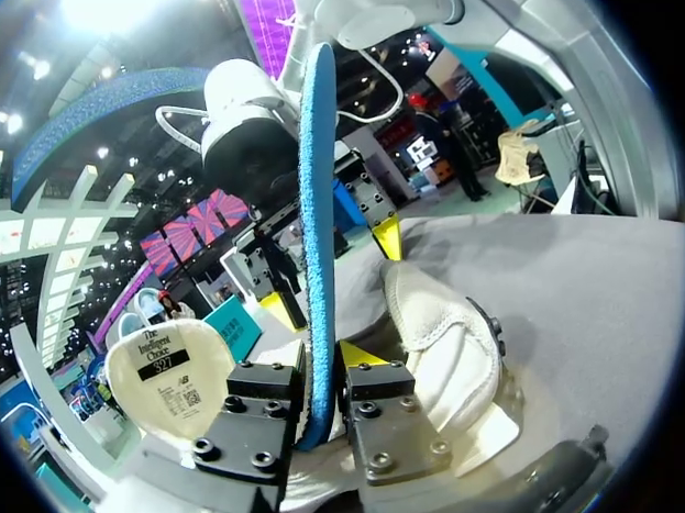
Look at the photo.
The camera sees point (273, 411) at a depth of 5.7 cm.
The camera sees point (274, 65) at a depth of 369.9 cm.
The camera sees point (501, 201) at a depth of 222.4 cm.
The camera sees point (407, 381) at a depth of 7.0 cm.
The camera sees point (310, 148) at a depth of 6.9 cm.
